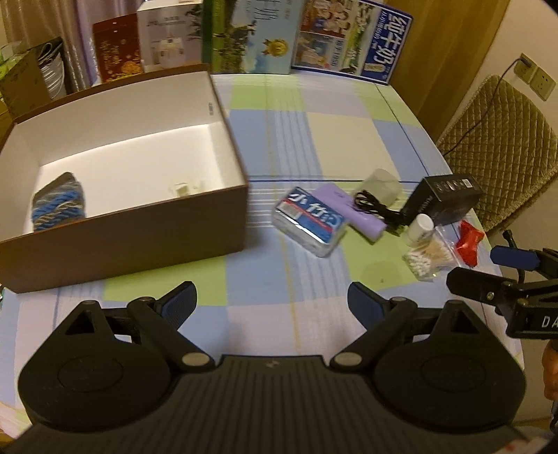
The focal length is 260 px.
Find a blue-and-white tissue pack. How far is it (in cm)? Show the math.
Pixel: (310, 220)
Edge pixels: (279, 200), (338, 243)
Apparent size = √((338 - 279)² + (243 - 200)²) = 73 px
Physical size ≈ 8.7 cm
Depth = focal length · physical size / apparent size = 260 · 8.7 / 73 = 31.0 cm
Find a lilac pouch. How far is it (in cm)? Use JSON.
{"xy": [352, 213], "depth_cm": 32.4}
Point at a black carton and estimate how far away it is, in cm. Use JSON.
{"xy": [443, 199], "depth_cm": 28.3}
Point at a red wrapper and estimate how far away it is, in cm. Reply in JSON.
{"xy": [469, 241], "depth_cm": 32.1}
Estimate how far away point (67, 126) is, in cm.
29.3
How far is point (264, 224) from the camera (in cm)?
32.4
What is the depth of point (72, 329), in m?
0.064
